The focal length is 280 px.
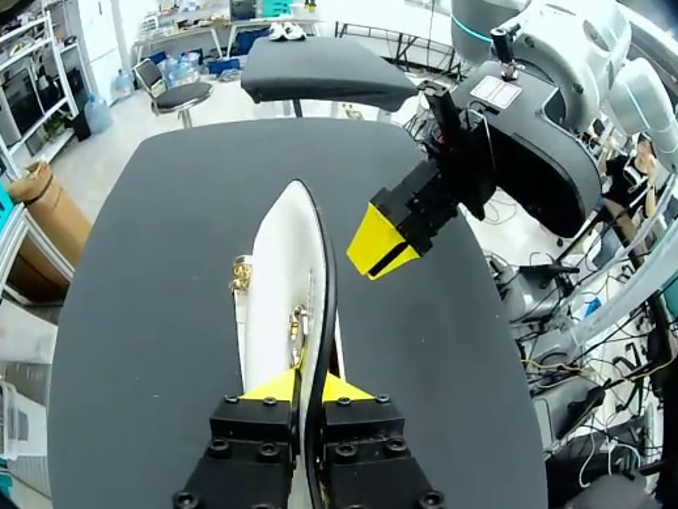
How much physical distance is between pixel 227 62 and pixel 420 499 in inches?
172.69

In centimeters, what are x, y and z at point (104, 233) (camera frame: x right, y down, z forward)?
(-40.7, -4.7, 35.6)

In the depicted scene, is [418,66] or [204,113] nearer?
[204,113]

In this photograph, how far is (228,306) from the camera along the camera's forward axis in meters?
0.318

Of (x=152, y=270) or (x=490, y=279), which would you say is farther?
(x=490, y=279)

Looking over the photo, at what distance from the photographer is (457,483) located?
21.8cm

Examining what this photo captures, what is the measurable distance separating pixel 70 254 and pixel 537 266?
1.827 meters

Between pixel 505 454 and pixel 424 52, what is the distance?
546.0 centimetres

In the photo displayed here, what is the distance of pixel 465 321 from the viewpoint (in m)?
0.351

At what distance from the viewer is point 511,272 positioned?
105.5 cm

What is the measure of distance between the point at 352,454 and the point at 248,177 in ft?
1.576

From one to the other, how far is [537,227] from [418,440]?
2302 mm

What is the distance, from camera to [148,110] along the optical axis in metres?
2.417

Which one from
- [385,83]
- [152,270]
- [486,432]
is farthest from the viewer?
[385,83]

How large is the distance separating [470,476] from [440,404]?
0.359 feet

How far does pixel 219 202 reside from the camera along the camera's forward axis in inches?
16.66

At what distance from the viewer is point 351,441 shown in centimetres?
7.0

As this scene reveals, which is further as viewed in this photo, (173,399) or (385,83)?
(385,83)

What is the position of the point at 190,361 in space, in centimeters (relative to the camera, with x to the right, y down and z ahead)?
(-16.9, 12.2, 26.8)

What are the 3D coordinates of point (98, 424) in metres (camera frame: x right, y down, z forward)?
(-0.285, 0.202, 0.189)

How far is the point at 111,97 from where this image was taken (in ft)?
8.404

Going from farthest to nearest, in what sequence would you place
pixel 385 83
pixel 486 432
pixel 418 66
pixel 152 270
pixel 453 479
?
pixel 418 66
pixel 385 83
pixel 152 270
pixel 486 432
pixel 453 479

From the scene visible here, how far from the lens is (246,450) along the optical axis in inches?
2.50
